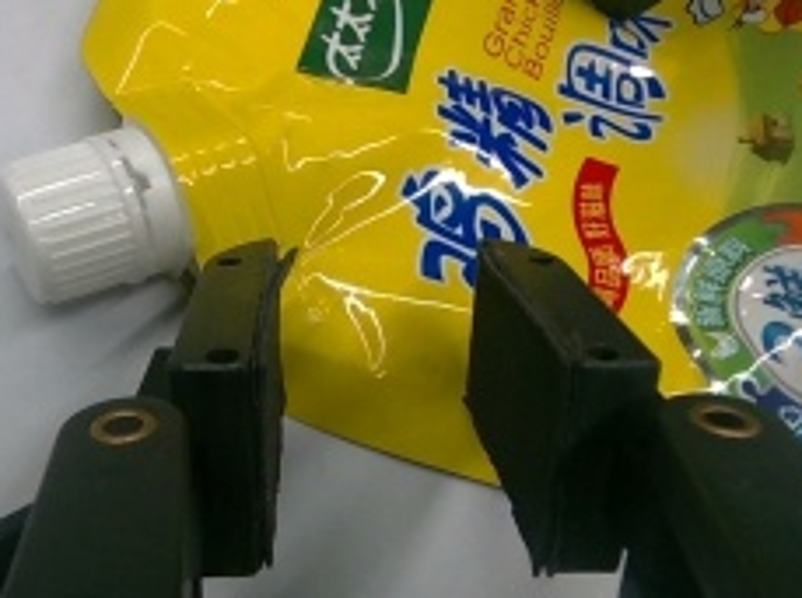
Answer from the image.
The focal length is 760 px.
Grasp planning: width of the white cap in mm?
24
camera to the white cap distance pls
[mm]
104
